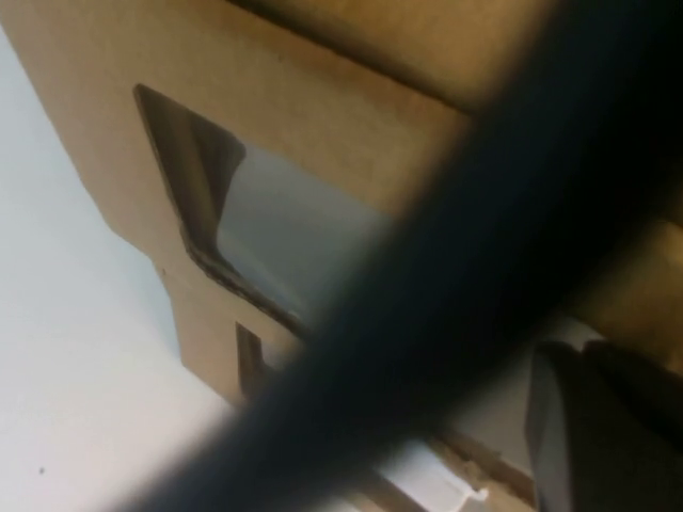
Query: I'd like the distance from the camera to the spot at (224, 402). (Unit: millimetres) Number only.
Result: 380
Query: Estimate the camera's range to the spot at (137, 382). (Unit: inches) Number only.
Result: 15
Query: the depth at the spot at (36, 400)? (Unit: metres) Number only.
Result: 0.38
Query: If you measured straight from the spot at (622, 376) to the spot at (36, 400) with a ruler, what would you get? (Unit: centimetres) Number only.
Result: 36
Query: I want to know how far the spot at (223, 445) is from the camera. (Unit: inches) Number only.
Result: 14
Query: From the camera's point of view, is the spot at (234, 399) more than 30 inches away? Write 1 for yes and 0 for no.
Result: 0
